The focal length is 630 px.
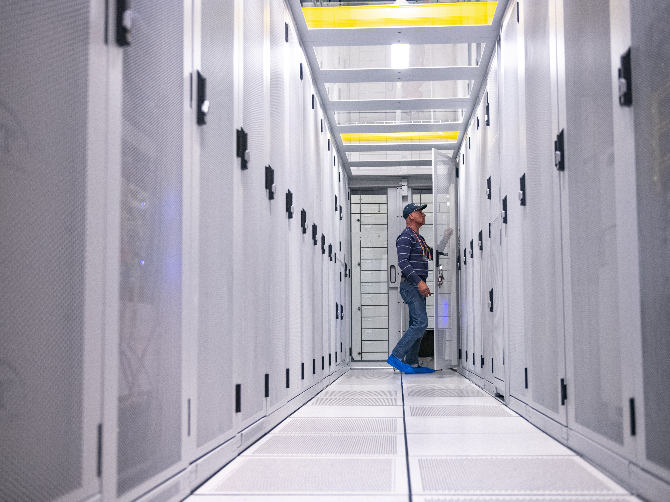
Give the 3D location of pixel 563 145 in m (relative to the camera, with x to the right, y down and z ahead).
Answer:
(0.91, -0.42, 2.54)

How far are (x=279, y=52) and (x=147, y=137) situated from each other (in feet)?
7.09

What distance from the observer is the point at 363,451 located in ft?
7.83

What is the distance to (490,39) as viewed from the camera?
14.3ft

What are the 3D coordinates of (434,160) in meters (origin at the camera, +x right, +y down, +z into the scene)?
(1.03, -0.94, 6.54)

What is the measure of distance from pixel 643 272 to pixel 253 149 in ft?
5.61

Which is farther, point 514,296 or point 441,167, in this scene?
point 441,167

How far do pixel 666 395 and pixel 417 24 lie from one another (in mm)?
3335

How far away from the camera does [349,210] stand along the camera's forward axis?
8359 mm

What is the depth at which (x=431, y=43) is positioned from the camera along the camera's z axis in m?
4.53

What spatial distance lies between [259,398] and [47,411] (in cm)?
176

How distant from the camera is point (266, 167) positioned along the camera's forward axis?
10.3 ft

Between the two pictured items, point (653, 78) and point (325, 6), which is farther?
point (325, 6)

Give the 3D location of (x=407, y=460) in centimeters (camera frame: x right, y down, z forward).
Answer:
(25, 74, 221)

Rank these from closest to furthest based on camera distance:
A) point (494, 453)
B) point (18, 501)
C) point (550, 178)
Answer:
1. point (18, 501)
2. point (494, 453)
3. point (550, 178)

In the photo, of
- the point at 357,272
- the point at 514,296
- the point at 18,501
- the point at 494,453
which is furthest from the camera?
the point at 357,272

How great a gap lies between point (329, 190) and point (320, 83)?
1173mm

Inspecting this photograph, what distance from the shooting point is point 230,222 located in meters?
2.38

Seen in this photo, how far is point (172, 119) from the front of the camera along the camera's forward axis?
1.77 m

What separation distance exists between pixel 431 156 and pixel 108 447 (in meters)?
6.43

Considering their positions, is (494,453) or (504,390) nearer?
(494,453)

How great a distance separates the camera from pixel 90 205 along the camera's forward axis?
4.18 feet

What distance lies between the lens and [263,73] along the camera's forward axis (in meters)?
3.07
